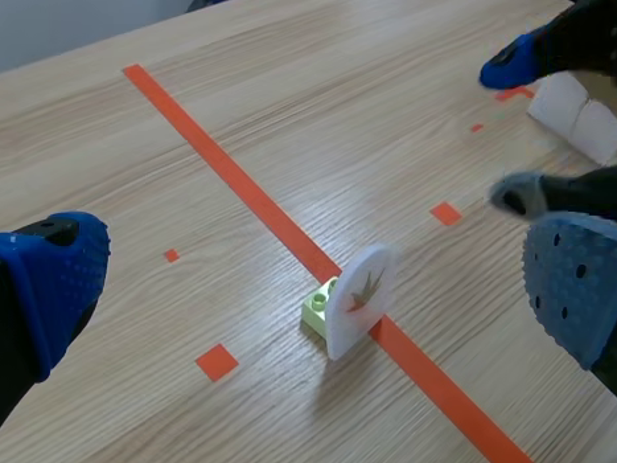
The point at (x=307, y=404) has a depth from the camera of 31.4 cm.
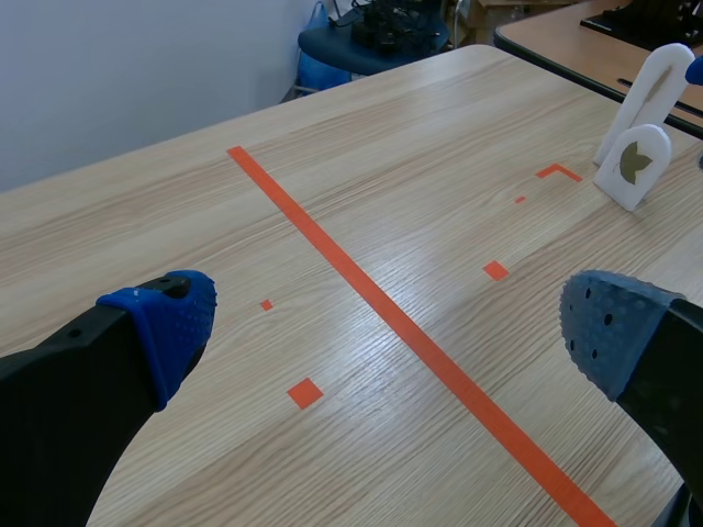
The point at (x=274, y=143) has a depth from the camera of 53.9 cm.
